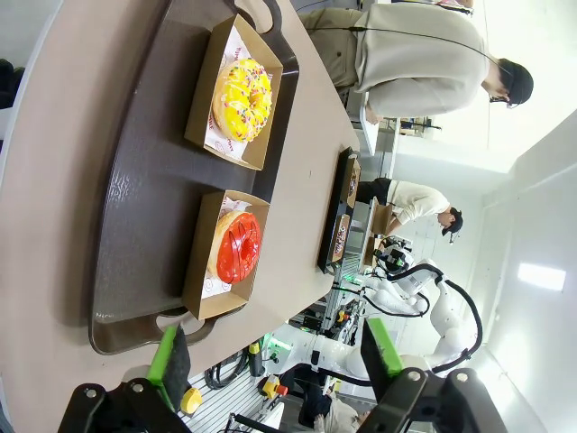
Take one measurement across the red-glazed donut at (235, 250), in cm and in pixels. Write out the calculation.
Actual size ≈ 9.1 cm
Opposite edges: (227, 283), (244, 212)
Size in pixels = sqrt((244 - 227)^2 + (283 - 212)^2) = 73 px
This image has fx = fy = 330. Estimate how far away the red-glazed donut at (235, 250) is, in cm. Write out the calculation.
Depth = focal length * actual size / size in pixels = 330 * 9.1 / 73 = 41.1 cm
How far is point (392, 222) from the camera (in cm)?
239.8
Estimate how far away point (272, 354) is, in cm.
110.8
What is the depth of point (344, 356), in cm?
104.5
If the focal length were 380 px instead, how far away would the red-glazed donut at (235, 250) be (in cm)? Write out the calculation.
Depth = focal length * actual size / size in pixels = 380 * 9.1 / 73 = 47.4 cm
